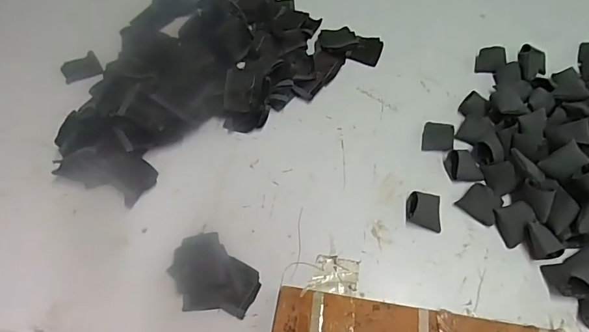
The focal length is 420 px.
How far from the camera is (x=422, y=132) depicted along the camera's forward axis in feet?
1.74

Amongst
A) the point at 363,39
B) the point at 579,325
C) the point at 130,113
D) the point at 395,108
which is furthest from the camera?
the point at 363,39

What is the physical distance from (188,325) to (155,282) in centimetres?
5.9

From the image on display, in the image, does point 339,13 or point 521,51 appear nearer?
point 521,51

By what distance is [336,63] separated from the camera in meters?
0.59

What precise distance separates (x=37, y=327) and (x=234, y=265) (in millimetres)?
199

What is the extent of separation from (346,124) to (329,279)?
20.8 cm

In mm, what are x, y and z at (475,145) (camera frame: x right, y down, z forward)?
(218, -25, 505)

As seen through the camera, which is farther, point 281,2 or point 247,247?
point 281,2

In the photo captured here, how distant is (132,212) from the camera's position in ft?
1.56

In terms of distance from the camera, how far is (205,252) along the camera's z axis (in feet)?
1.41

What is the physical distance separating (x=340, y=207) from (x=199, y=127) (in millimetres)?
209

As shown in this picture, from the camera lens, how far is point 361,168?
0.51 m

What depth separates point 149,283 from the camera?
431mm

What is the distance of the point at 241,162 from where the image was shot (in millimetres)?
515

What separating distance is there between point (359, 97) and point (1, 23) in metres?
0.59

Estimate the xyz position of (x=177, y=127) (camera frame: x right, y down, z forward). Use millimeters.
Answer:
(-147, -48, 524)

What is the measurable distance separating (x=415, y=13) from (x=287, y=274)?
1.513 ft

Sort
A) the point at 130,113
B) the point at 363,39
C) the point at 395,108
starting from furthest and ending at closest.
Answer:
the point at 363,39 → the point at 395,108 → the point at 130,113

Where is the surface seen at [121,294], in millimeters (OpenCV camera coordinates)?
(-175, 130, 425)

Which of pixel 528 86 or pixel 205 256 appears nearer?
pixel 205 256

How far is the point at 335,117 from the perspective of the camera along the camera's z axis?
0.55 meters

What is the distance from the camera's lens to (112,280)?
0.43 m
